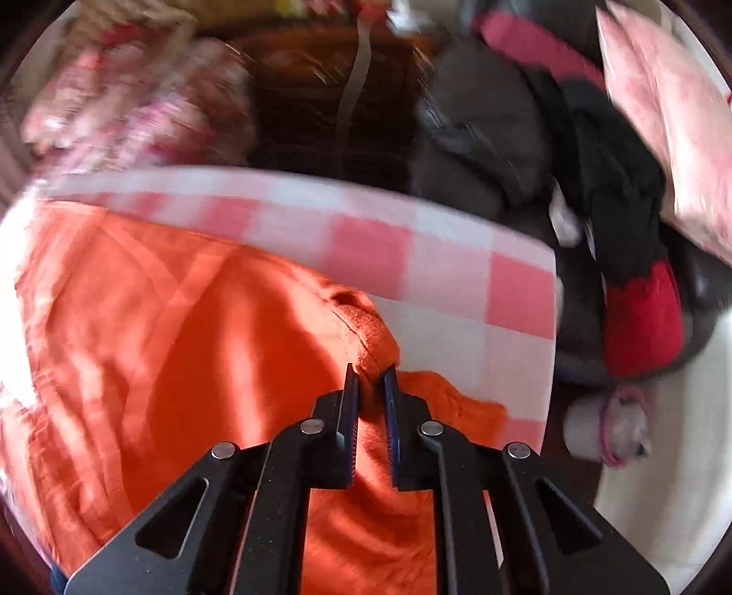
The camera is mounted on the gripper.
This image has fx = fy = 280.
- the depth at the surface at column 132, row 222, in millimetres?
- 187 mm, roughly.
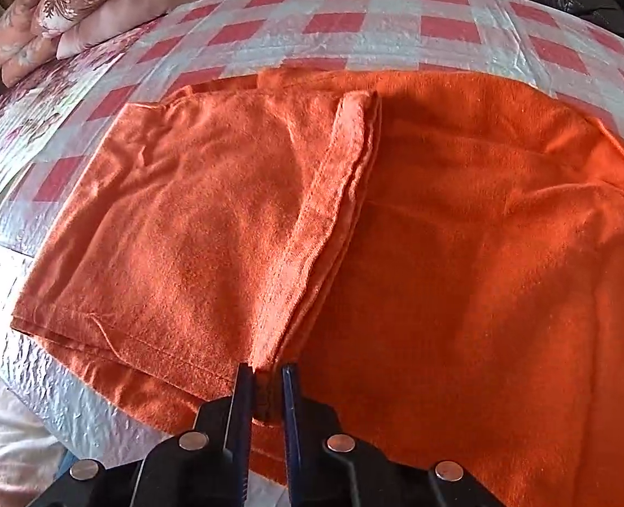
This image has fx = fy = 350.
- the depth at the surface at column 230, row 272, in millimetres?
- 155 mm, roughly.
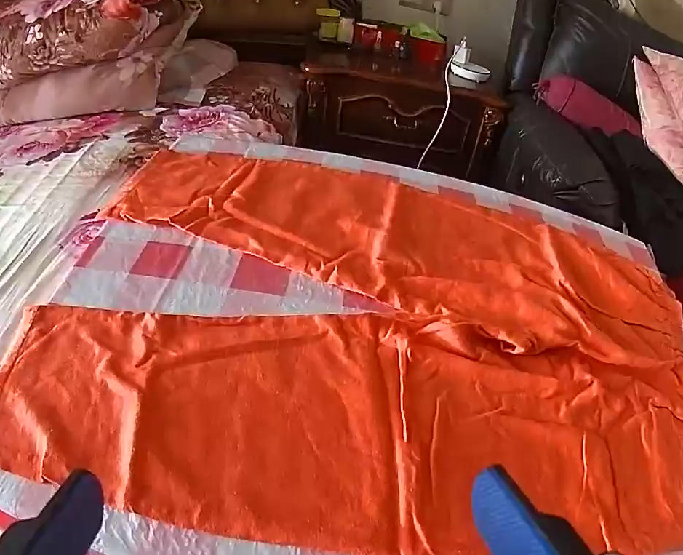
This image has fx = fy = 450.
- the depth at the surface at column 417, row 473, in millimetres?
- 312 mm, roughly.
